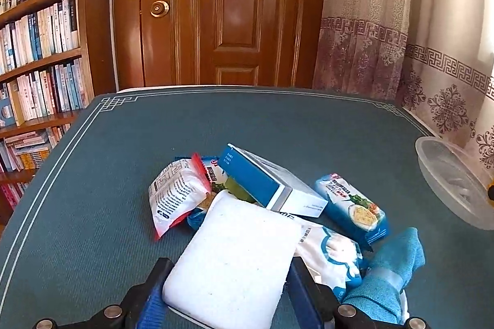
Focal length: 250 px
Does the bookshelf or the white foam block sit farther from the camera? The bookshelf.
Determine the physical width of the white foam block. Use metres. About 0.043m.
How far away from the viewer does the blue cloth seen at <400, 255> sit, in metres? About 0.165m.
